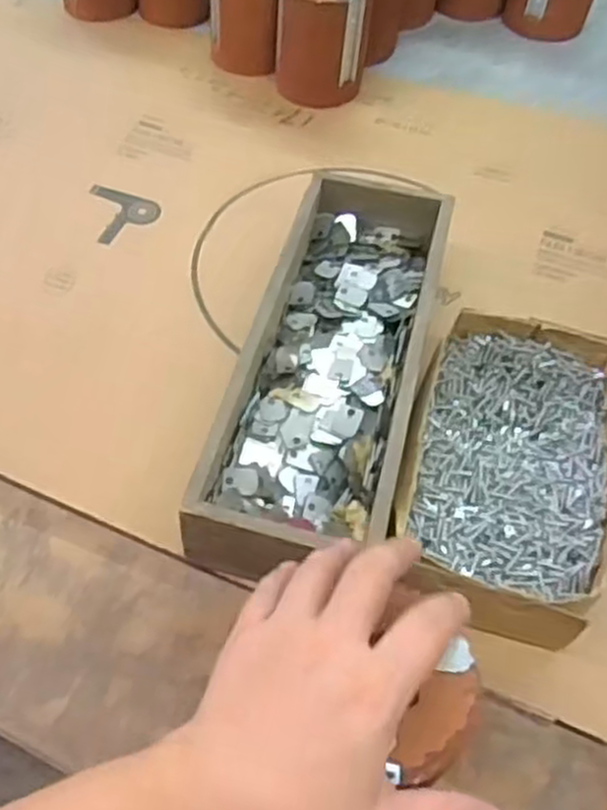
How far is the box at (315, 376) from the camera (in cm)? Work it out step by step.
Endpoints: (338, 173), (254, 579)
Physical span: about 25.8 cm
Apparent span = sqrt((338 - 254)^2 + (579 - 173)^2) = 415 px
Focal length: about 760 px
Depth = focal length * physical span / apparent span = 760 * 25.8 / 415 = 47.2 cm
